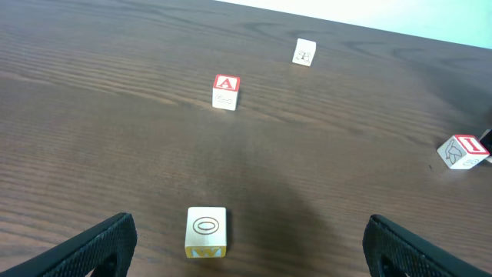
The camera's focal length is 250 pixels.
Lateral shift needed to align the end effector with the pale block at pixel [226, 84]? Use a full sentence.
Lining my fingers up with the pale block at pixel [226, 84] takes a sideways move of 25 mm to the left.
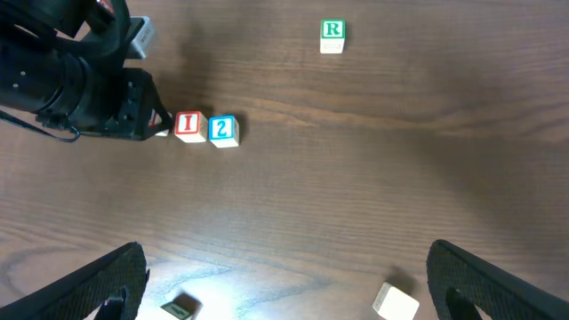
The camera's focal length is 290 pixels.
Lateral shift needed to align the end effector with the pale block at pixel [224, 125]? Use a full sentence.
Lining my fingers up with the pale block at pixel [224, 125] takes a sideways move of 70 mm to the left.
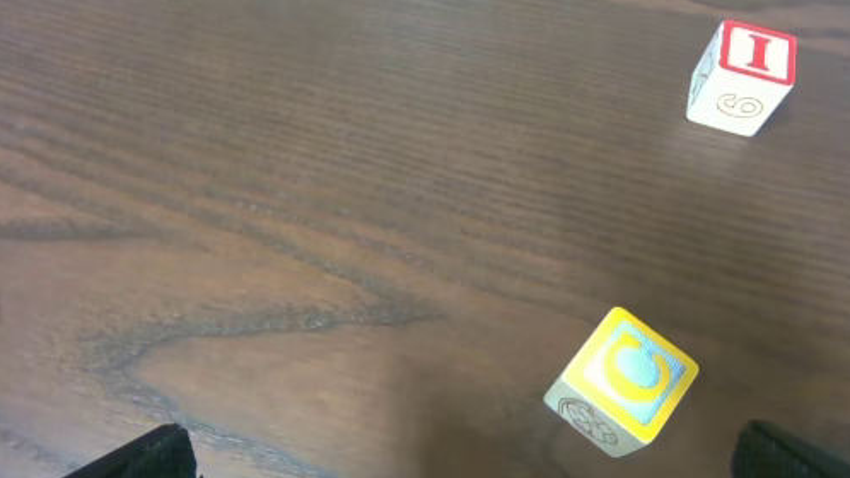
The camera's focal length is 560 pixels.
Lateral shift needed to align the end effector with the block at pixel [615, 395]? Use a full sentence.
Lining my fingers up with the block at pixel [615, 395] takes a sideways move of 44 mm to the right.
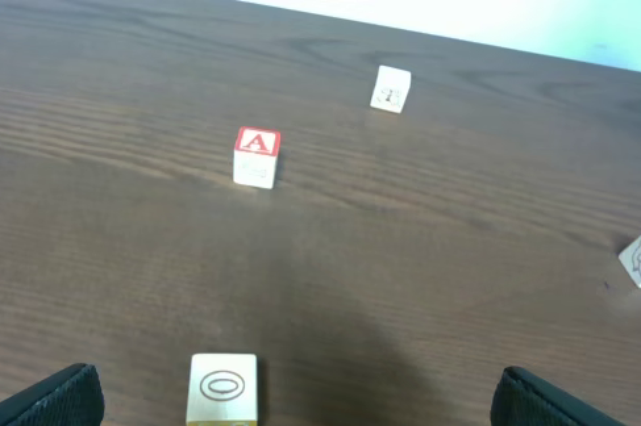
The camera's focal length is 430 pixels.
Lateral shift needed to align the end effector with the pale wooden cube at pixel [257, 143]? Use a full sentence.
Lining my fingers up with the pale wooden cube at pixel [257, 143] takes a sideways move of 25 mm to the left.
